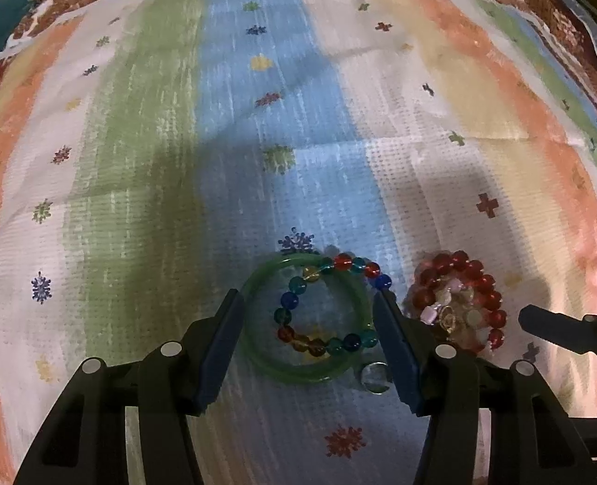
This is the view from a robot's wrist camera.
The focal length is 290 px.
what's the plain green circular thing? a bangle
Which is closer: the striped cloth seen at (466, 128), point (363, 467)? Point (363, 467).
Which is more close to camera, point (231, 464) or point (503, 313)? Point (231, 464).
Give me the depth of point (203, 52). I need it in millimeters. 217 millimeters.
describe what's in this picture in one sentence A black gripper is held over a few pieces of jewelry, including bangles and beaded bracelets, lying on a colorful striped cloth.
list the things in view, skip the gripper green bangle, multicolored bead bracelet, red bead bracelet, small silver ring, striped cloth
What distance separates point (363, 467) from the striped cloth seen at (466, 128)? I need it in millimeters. 264 millimeters.
